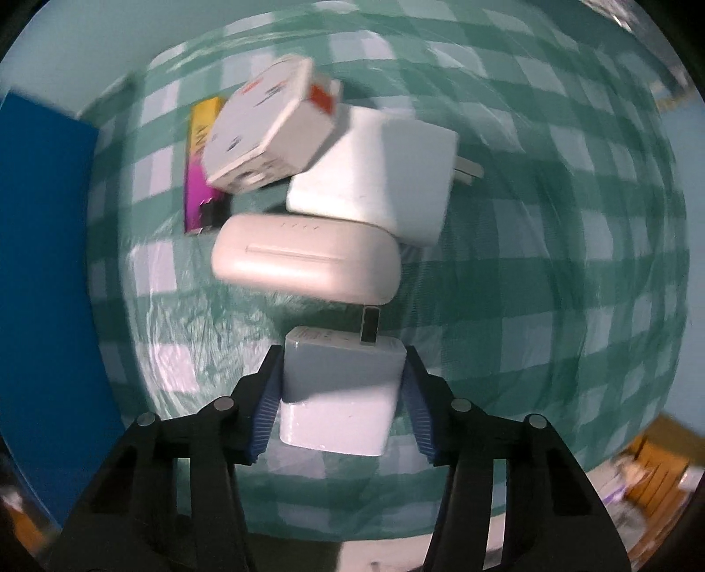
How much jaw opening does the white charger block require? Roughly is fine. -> 46 mm
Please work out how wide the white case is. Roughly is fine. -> 26 mm
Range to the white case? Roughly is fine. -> 84 mm
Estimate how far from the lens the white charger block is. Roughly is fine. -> 99 mm
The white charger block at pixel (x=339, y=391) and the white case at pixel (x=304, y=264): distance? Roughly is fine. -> 51 mm
